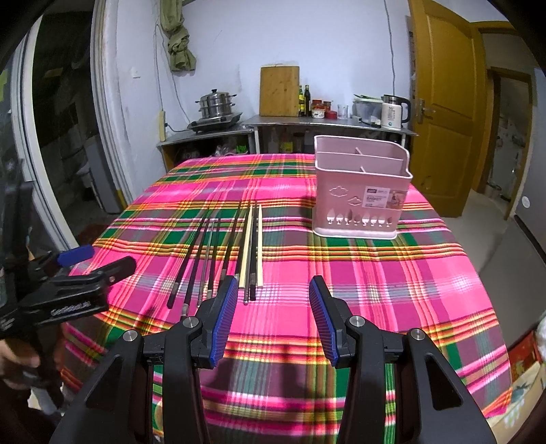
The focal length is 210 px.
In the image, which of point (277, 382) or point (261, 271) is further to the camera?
point (261, 271)

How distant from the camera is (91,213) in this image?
1.90 m

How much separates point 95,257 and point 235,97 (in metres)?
1.67

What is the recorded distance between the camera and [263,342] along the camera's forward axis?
0.649 feet

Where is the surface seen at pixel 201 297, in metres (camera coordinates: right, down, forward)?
(-0.089, 0.086, 0.246)

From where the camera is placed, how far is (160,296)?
249 millimetres

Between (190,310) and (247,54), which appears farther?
(247,54)

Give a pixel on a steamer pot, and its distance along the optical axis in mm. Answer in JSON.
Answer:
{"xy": [217, 106], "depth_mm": 1284}

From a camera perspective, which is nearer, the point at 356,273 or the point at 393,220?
the point at 356,273

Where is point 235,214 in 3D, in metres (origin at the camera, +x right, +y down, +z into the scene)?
(-0.069, -0.029, 0.398)

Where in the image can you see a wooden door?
(444, 102)

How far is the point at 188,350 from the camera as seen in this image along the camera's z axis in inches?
2.41

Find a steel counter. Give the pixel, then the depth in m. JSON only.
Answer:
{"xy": [328, 121], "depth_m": 1.258}

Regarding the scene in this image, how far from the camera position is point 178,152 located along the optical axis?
1506 mm

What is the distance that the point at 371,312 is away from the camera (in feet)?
0.70

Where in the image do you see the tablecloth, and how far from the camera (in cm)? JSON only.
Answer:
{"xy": [375, 273], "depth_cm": 25.7}

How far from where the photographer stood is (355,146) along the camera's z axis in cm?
32.4

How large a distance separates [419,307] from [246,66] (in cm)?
186.9

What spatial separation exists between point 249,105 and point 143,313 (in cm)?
175.1

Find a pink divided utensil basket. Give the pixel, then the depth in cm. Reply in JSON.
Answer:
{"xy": [362, 191], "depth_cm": 27.6}

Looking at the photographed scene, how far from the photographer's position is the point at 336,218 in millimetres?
312

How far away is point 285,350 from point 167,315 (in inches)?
5.99
